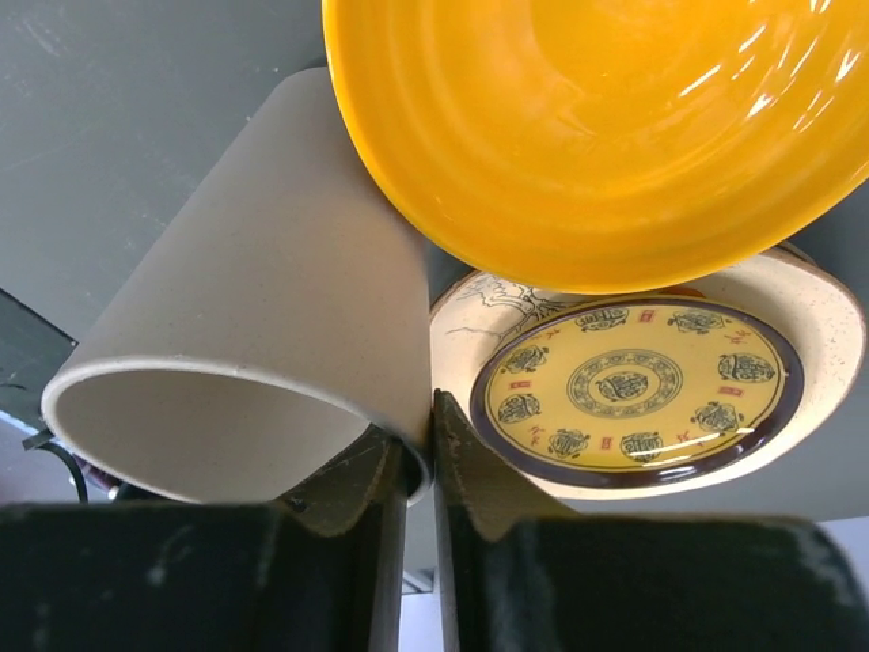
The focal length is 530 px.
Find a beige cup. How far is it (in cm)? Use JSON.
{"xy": [264, 336], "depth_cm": 9.5}
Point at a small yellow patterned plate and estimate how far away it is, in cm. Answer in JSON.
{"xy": [634, 393], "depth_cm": 26.7}
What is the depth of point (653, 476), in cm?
30.2
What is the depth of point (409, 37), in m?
0.123
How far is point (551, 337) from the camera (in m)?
0.241
